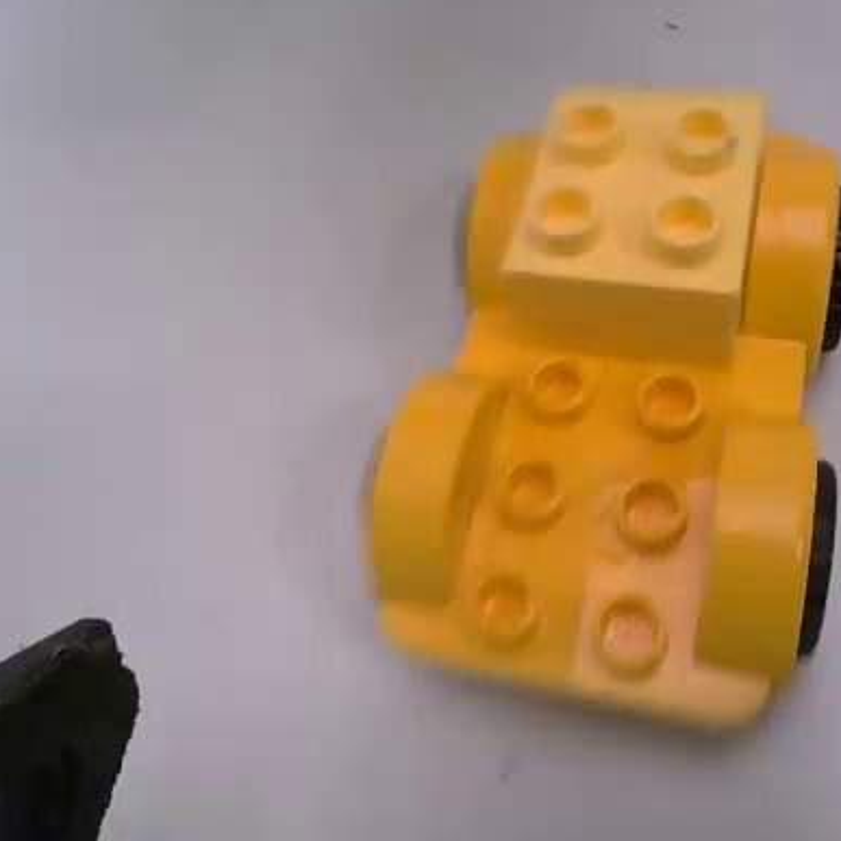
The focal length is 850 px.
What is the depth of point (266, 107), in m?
0.203
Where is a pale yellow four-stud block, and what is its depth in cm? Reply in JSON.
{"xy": [626, 190], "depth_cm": 12.1}
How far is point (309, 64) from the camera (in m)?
0.209
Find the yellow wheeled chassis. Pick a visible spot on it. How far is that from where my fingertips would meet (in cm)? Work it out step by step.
Where the fingertips would meet: at (535, 672), depth ≈ 9.5 cm
Yellow wheeled chassis: at (579, 466), depth ≈ 11.8 cm
Ahead = object depth − fingertip depth = 11.8 − 9.5 = 2.3 cm
Right of the fingertips ≈ 0.6 cm
Down from the fingertips ≈ -2.0 cm
Straight-line distance = √(ahead² + right² + down²) = √(2.3² + 0.6² + (-2.0)²) = 3.1 cm
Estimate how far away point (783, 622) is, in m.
0.101
